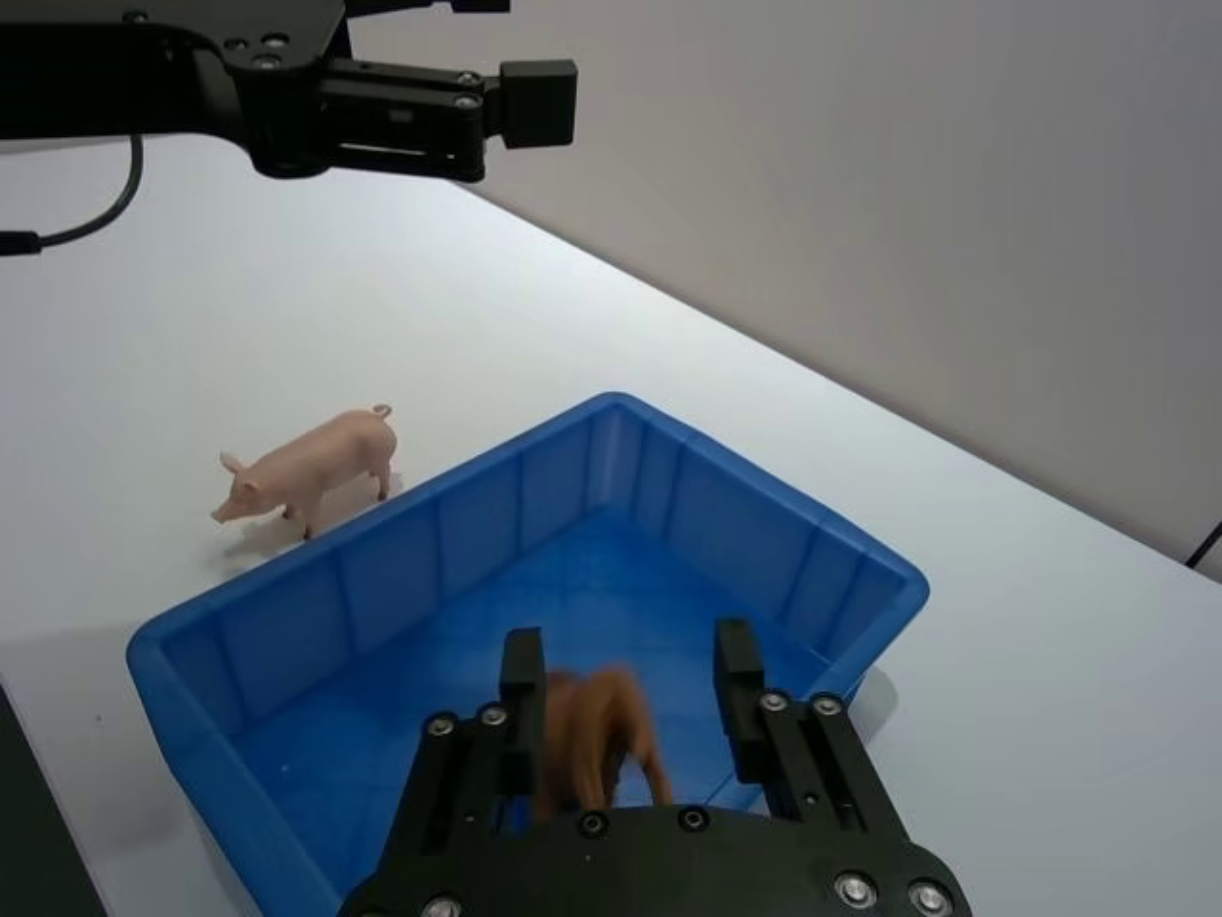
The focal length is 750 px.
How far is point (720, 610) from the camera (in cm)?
36.4
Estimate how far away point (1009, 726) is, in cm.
33.3
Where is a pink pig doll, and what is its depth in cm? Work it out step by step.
Position in the image: (306, 465)
Edges: (212, 516), (394, 451)
Apparent size = sqrt((394 - 212)^2 + (516 - 451)^2) = 193 px
Physical size: about 8.9 cm
Depth = focal length * physical size / apparent size = 750 * 8.9 / 193 = 34.6 cm
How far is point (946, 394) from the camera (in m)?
0.50
